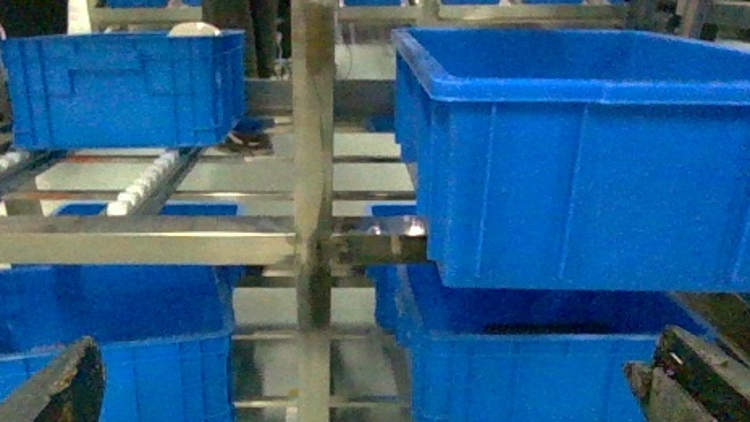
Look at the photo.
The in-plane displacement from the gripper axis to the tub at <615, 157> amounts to 21.1 centimeters right and 14.3 centimeters down.
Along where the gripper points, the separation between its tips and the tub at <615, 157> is 36.8 centimeters.
